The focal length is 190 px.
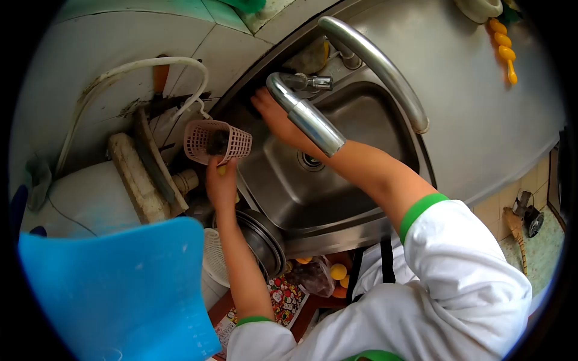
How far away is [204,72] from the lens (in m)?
0.233

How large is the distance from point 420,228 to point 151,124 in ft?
1.689

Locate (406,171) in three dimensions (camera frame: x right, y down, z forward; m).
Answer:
(0.154, -0.002, 0.208)

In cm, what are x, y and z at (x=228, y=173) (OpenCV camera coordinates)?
(-12.9, 0.0, 37.9)

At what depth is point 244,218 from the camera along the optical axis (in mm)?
493

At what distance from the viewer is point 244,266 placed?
0.320 meters

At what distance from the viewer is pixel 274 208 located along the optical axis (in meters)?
0.636

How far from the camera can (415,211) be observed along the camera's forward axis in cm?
16.3

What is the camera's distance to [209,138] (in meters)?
0.478

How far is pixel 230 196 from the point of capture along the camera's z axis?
1.171 ft

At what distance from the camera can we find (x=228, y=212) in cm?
34.3

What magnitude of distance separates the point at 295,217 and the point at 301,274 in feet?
1.041

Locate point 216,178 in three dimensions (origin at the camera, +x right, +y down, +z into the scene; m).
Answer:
(-0.151, 0.011, 0.363)

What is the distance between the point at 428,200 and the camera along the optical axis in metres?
0.158
